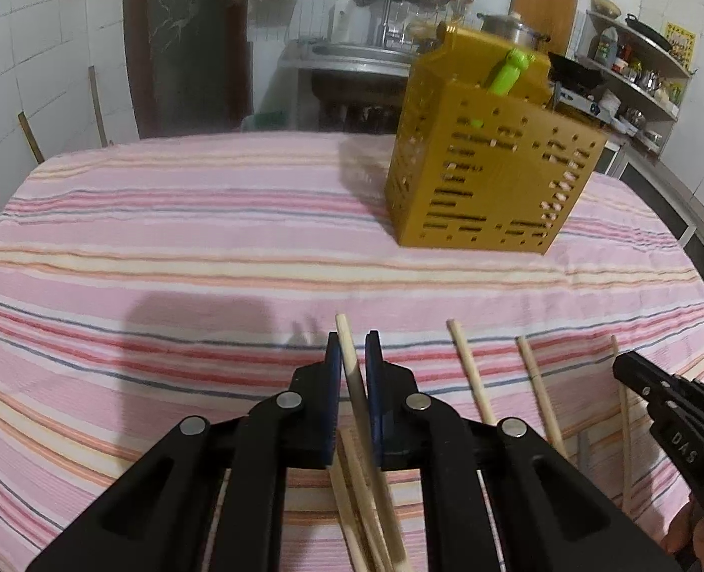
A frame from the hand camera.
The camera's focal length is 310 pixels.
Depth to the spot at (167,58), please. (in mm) 971
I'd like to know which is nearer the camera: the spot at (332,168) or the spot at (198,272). spot at (198,272)
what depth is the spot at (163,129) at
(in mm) 1267
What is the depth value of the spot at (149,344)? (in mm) 152
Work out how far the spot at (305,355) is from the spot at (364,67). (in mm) 846
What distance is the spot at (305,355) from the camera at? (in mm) 166
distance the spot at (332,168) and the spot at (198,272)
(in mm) 165
